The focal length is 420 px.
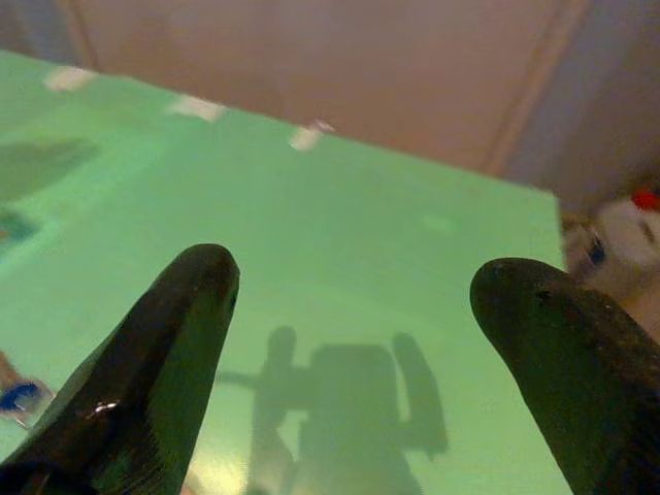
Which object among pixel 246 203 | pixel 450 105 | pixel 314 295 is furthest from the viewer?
pixel 450 105

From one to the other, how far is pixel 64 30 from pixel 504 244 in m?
0.93

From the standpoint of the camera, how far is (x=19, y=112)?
1.211ft

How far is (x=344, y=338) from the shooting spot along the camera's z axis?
246 millimetres

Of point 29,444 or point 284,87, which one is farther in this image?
point 284,87

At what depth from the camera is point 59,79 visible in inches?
16.17

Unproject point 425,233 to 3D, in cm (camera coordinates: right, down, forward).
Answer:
(7.3, -0.9, 31.4)

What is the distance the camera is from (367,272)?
282mm

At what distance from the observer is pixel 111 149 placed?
347 mm

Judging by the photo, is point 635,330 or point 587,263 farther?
point 587,263

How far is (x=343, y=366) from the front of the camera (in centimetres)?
23.5

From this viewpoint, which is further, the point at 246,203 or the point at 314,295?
the point at 246,203

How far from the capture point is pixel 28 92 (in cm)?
39.3

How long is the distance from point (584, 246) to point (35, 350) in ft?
3.17

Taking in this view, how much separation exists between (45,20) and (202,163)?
742 millimetres

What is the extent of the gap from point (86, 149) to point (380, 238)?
25.3 cm

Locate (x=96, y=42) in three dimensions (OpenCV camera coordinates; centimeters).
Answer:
(-46.0, -40.4, 82.2)

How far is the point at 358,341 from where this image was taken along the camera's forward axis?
0.25 metres

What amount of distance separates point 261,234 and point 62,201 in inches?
5.80

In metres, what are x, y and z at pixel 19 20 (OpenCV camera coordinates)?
(-0.602, -0.441, 0.812)

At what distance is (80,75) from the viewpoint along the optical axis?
16.52 inches

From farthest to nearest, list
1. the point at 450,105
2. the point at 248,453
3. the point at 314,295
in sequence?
1. the point at 450,105
2. the point at 314,295
3. the point at 248,453

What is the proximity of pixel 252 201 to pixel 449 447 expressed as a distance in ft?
0.69
